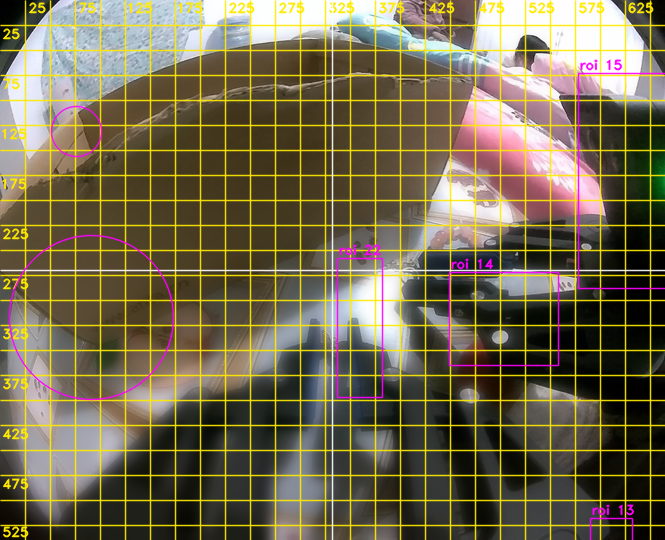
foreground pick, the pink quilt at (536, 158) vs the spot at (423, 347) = spot at (423, 347)
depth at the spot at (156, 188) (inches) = 3
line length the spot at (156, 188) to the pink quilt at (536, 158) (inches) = 16
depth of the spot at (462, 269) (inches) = 6
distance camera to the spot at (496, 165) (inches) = 11
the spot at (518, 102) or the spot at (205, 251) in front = spot at (205, 251)
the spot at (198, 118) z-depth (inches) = 3
